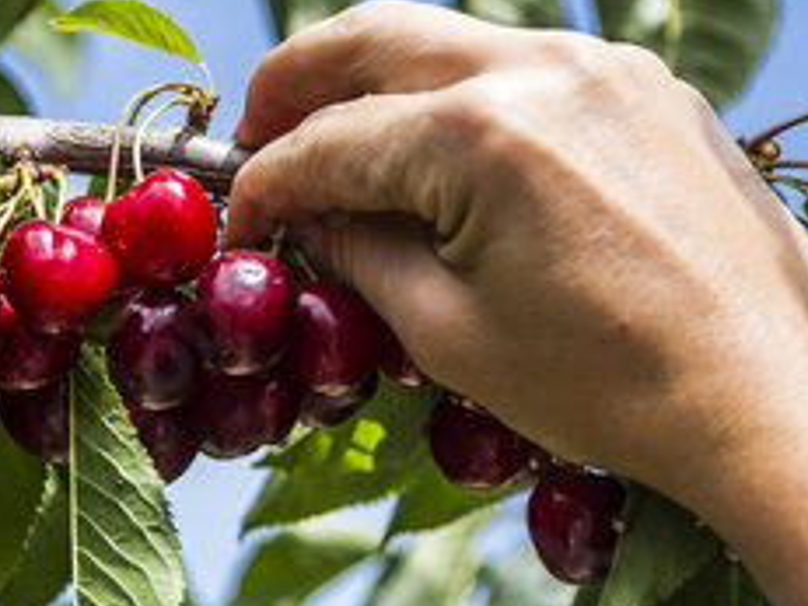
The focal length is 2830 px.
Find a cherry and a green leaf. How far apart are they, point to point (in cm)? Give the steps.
Cherry: pixel (246, 310), depth ≈ 55.3 cm
Green leaf: pixel (113, 579), depth ≈ 54.2 cm
Gap in the image plane ≈ 5.7 cm
Depth gap = 55.3 - 54.2 = 1.1 cm
Distance = sqrt(gap in the image plane^2 + depth gap^2) = sqrt(5.7^2 + 1.1^2) = 5.8 cm
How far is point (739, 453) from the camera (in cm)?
51.0
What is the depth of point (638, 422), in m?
0.519
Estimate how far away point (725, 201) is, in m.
0.526
